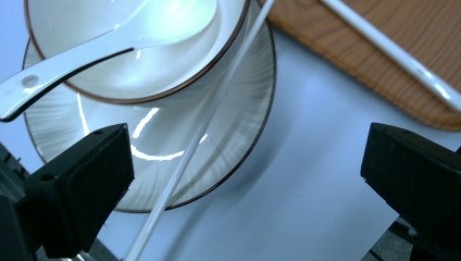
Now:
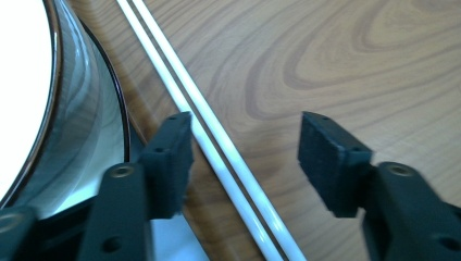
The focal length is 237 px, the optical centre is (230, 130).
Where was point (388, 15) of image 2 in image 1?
out of view
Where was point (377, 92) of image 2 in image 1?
out of view
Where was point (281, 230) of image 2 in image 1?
[375, 35]
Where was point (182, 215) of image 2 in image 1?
[300, 58]
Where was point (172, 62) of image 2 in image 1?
out of view
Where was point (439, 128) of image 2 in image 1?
out of view
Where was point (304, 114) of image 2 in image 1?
on the gripper
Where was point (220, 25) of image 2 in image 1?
out of view
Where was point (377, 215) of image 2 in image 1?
on the gripper
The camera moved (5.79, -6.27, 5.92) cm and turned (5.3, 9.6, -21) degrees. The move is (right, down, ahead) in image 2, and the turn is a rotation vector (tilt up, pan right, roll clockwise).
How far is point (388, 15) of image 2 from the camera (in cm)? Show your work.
Match in image 1: out of view, so can't triangulate
Estimated depth ≈ 13.6 cm
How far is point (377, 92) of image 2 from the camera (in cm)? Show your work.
Match in image 1: out of view, so can't triangulate
Estimated depth ≈ 12.8 cm
